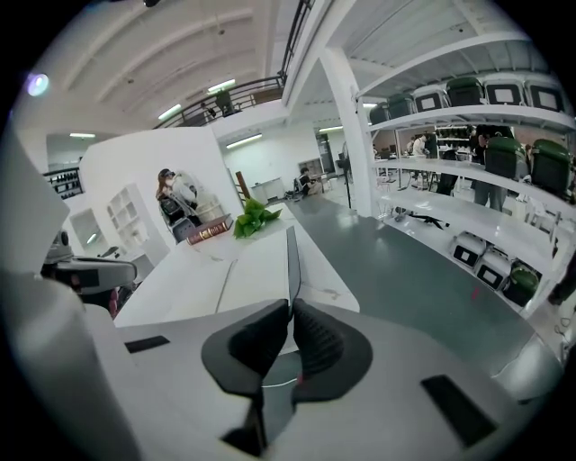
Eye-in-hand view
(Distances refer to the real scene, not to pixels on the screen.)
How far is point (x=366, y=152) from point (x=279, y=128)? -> Estimated: 384.6 cm.
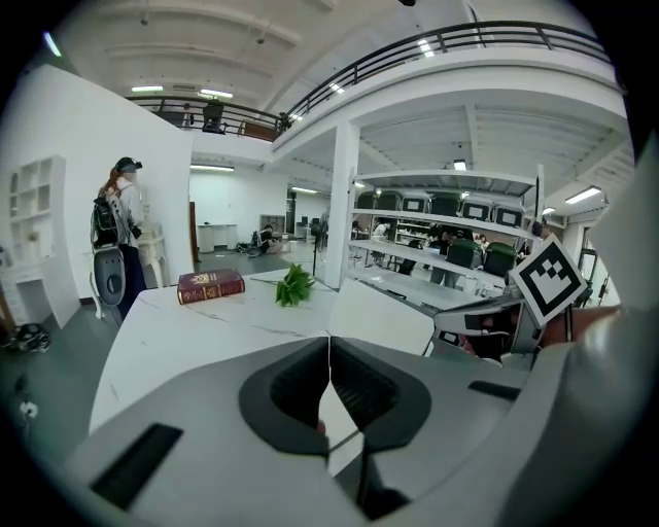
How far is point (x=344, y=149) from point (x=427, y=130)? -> Estimated: 149.0 cm.
